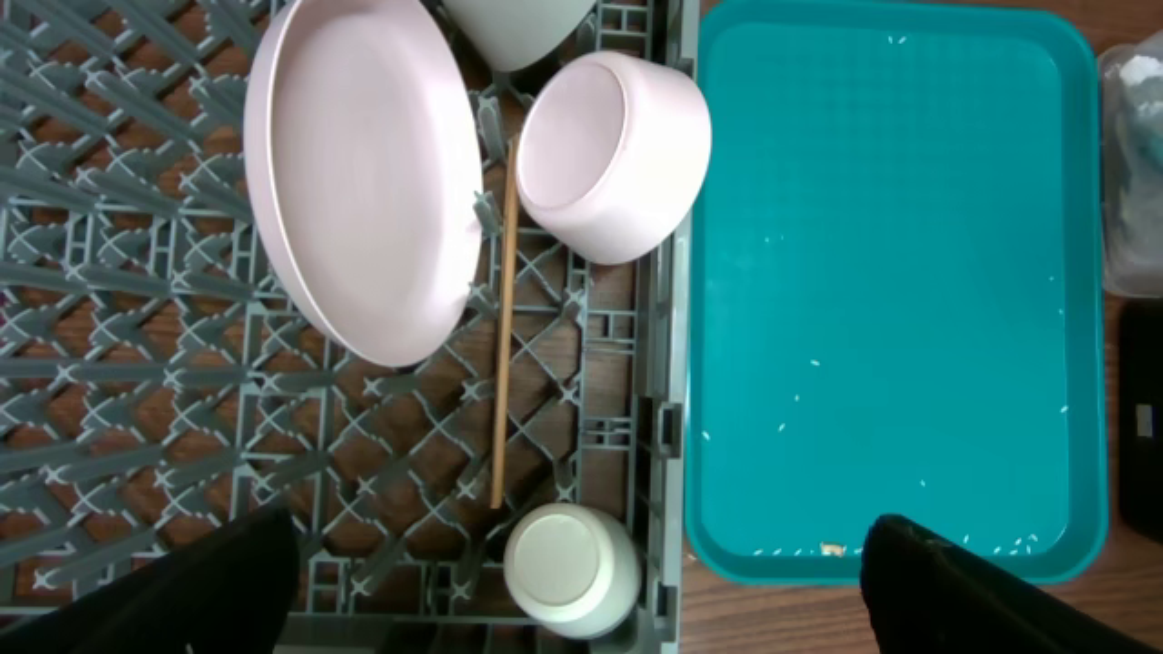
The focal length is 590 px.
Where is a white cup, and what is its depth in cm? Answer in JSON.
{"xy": [573, 567], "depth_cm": 29.5}
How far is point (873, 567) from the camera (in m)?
0.093
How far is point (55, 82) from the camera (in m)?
0.370
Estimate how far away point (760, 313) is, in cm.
41.5
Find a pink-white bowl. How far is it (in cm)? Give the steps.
Pixel: (611, 155)
Endpoints: (567, 246), (657, 66)
Size in pixels = sqrt((657 - 567)**2 + (246 - 66)**2) = 201 px
Physical size ~ 10.3 cm
Depth = focal length * physical size / size in pixels = 590 * 10.3 / 201 = 30.2 cm
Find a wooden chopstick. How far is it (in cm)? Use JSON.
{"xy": [504, 346], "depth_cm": 37.4}
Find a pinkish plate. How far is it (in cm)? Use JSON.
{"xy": [355, 173], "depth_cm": 28.6}
